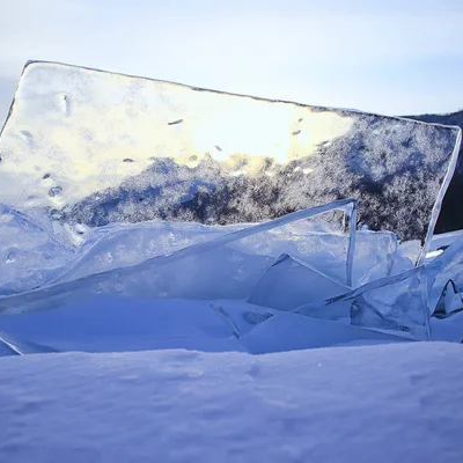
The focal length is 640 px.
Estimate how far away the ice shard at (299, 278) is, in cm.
192.8
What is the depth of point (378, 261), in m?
2.531
